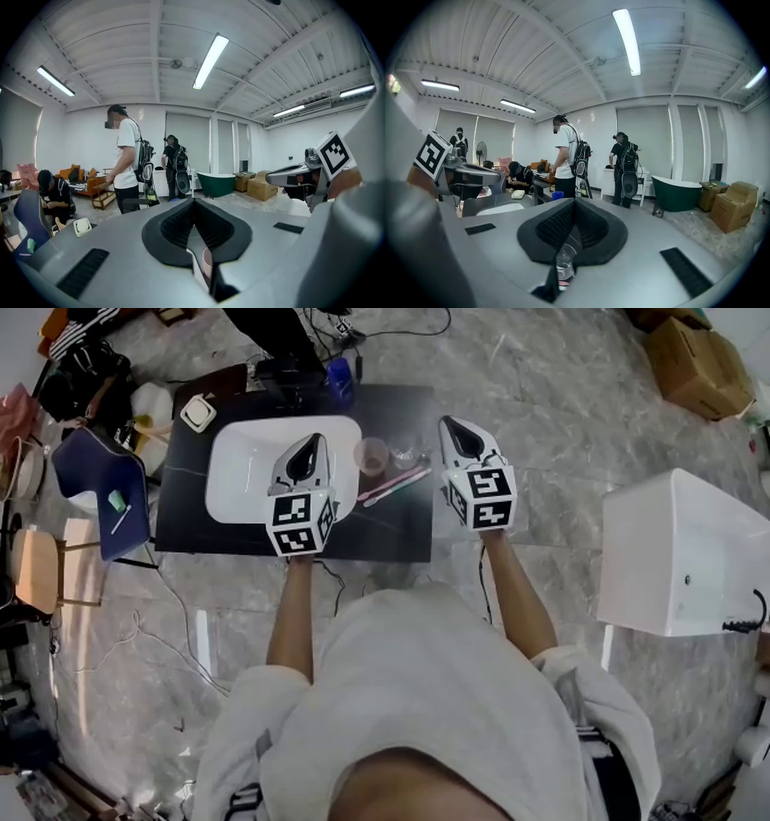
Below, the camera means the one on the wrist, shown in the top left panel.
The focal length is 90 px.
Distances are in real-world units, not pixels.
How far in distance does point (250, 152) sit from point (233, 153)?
0.926 metres

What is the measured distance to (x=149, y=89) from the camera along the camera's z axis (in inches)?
80.02

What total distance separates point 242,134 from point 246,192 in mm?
2304

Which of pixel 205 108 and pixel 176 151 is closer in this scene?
pixel 176 151

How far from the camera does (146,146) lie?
2.609 ft

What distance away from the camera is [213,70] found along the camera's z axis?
4.987 feet

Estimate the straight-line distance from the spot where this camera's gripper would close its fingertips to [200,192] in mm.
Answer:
2760

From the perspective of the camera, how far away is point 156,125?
8.325ft

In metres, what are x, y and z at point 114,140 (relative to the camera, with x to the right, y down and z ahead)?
(-2.335, -0.385, 2.150)

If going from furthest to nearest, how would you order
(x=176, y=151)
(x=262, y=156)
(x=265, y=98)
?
(x=262, y=156) > (x=265, y=98) > (x=176, y=151)

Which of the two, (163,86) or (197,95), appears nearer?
(163,86)

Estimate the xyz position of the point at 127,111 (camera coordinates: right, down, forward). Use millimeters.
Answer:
(-2018, -1310, 2281)

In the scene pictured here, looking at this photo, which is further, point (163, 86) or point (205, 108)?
point (205, 108)

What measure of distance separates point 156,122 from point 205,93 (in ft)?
5.457

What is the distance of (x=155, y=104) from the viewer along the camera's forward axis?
2.539 m

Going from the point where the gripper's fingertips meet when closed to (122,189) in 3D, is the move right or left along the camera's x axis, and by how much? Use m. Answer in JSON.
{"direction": "left", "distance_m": 0.580}

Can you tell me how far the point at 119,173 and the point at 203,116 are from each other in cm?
304.8

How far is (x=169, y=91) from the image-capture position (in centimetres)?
218.9

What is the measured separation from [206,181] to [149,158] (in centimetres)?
177.4

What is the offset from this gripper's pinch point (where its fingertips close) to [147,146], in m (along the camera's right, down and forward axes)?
(-0.447, -0.120, 0.692)

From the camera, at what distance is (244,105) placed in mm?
2821

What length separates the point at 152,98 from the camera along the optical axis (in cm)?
233.5

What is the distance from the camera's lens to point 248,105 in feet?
9.155

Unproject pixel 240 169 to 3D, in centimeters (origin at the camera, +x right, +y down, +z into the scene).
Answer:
(191.3, 64.9, 345.3)

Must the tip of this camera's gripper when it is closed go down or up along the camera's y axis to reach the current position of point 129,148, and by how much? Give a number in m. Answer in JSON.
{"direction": "up", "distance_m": 0.094}

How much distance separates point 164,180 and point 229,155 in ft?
7.982

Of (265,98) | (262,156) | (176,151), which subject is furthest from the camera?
(262,156)
